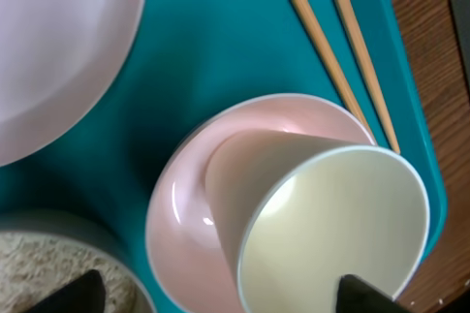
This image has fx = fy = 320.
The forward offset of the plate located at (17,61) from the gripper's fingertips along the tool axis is 7.3cm.
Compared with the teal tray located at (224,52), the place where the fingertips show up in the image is lower.
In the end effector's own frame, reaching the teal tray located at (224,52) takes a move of 0.2cm to the right, 5.8cm up and 10.3cm forward.
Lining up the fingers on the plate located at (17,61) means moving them 8.8cm to the left and 5.7cm up.
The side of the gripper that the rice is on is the left.
